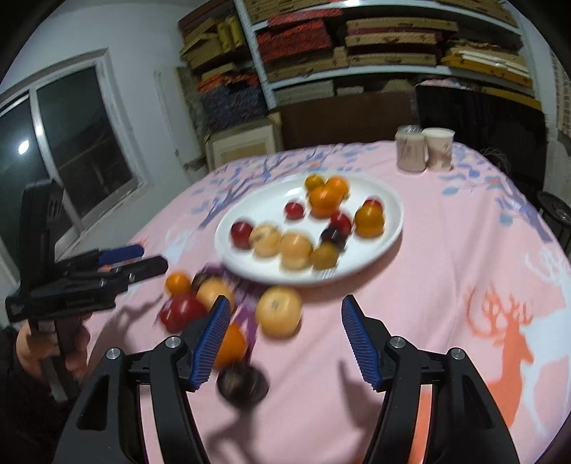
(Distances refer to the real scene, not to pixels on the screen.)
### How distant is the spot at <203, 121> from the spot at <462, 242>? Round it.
around 189 cm

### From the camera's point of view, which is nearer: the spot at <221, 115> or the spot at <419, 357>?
the spot at <419, 357>

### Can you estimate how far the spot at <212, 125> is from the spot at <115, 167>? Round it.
around 86 cm

